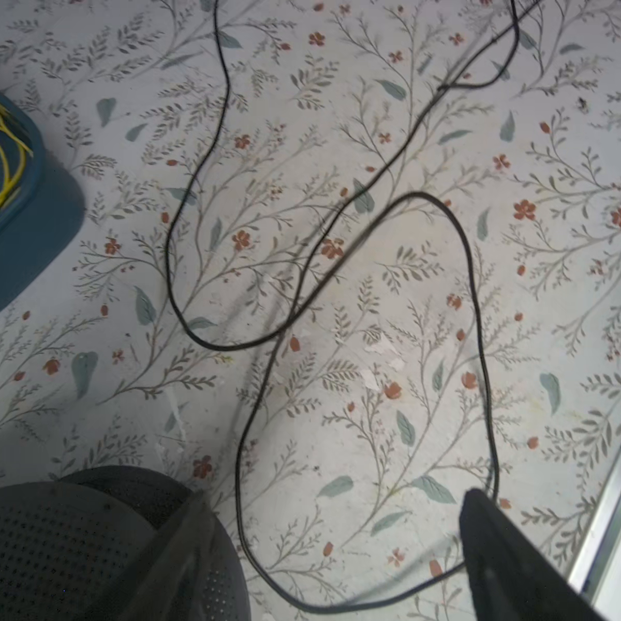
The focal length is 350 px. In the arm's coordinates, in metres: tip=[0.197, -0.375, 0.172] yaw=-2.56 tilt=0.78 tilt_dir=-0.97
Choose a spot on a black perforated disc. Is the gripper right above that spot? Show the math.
Black perforated disc: at (26, 548)
Where the gripper would land: (338, 463)
Gap right in the image ≈ -0.155 m
Gap up in the image ≈ -0.031 m
Image right, in the arm's axes = (cos(yaw), sin(yaw)) = (cos(-2.56), sin(-2.56)) = (-0.836, -0.549)
Image up, in the arm's axes = (-sin(yaw), cos(yaw)) = (0.549, -0.836)
Move = gap right × image right + gap up × image up = -0.155 × (-0.836, -0.549) + (-0.031) × (0.549, -0.836) = (0.113, 0.111) m
Goal = tip + move = (0.197, -0.375) + (0.113, 0.111) = (0.310, -0.264) m
Length of the move = √(0.113² + 0.111²) = 0.158 m
Lined up (within 0.02 m)? 0.158 ≥ 0.02, so no
